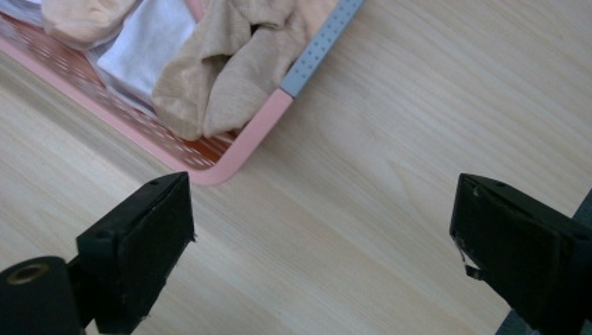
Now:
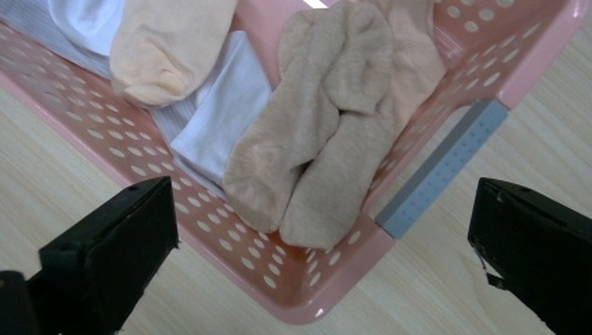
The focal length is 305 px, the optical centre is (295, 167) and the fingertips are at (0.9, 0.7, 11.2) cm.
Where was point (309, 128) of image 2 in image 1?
[218, 27]
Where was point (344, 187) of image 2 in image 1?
[254, 76]
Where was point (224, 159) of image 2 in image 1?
[152, 81]
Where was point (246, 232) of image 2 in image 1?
[175, 140]
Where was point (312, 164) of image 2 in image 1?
[227, 63]
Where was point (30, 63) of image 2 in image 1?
out of view
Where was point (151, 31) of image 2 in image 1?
out of view
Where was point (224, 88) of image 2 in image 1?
[147, 16]
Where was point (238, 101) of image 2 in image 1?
[163, 30]
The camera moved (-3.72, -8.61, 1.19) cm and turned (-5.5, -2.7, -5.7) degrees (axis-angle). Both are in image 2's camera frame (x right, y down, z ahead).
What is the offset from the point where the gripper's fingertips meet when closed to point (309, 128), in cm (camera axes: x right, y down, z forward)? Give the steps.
Same point in image 1: (218, 27)
Lens distortion: small
Without the rotation = (218, 27) rotated by (5.5, 2.7, 5.7) degrees = (246, -15)
Shift in y = -15 - 128 = -143 px
Pixels from centre = -15 - 167 = -182 px
Depth = (focal length * move down - pixels from centre * move ahead) / shift = (305 * (-8.61) - (-182) * 1.19) / (-143) = (-2626.05 - (-216.58)) / (-143) = -2409.47 / (-143) = 16.8 cm
Right of the camera = (x - centre x) * depth / focal length = (309 - 295) * 16.8 / 305 = 0.8 cm
Down from the camera = (y - centre y) * depth / focal length = (128 - 167) * 16.8 / 305 = -2.1 cm
From the fingertips = (right, down, depth) - fingertips = (0.8, -2.1, 16.8) - (0.9, 0.7, 11.2) = (-0.1, -2.8, 5.6) cm
Between the fingers? no
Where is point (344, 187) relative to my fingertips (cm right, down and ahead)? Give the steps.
Same point in image 1: (254, 76)
Lens distortion: small
Without the rotation = (254, 76) rotated by (5.5, 2.7, 5.7) degrees = (278, 41)
Shift in y = 41 - 187 = -146 px
Pixels from centre = 41 - 167 = -126 px
Depth = (focal length * move down - pixels from centre * move ahead) / shift = (305 * (-8.61) - (-126) * 1.19) / (-146) = (-2626.05 - (-149.94)) / (-146) = -2476.11 / (-146) = 17.0 cm
Right of the camera = (x - centre x) * depth / focal length = (344 - 295) * 17.0 / 305 = 2.7 cm
Down from the camera = (y - centre y) * depth / focal length = (187 - 167) * 17.0 / 305 = 1.1 cm
From the fingertips = (right, down, depth) - fingertips = (2.7, 1.1, 17.0) - (0.9, 0.7, 11.2) = (1.8, 0.4, 5.8) cm
Between the fingers? no
